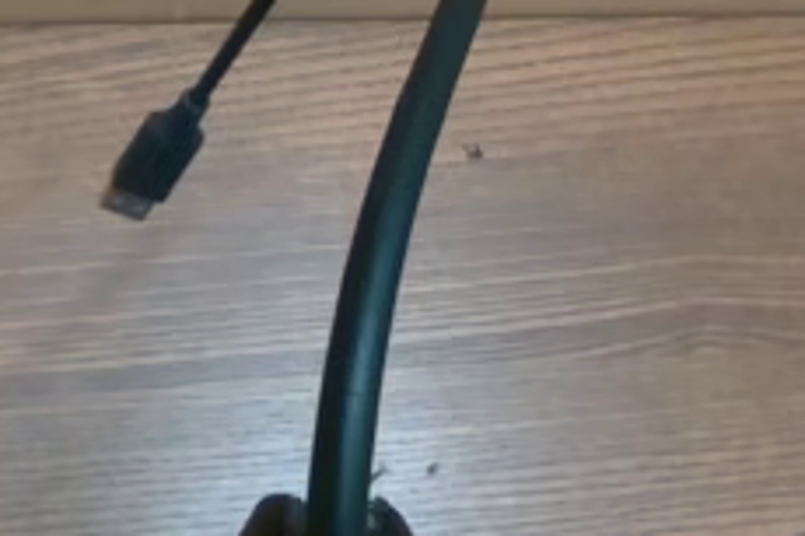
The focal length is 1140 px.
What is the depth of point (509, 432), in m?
0.491
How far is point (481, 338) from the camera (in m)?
0.507
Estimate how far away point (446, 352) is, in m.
0.501
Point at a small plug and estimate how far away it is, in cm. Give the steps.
Location: (148, 169)
Opposite edges: (123, 210), (191, 104)
Size in pixels = sqrt((191 - 123)^2 + (210 - 104)^2) = 126 px
Real size: about 5.9 cm
Depth = focal length * real size / size in pixels = 1140 * 5.9 / 126 = 53.4 cm
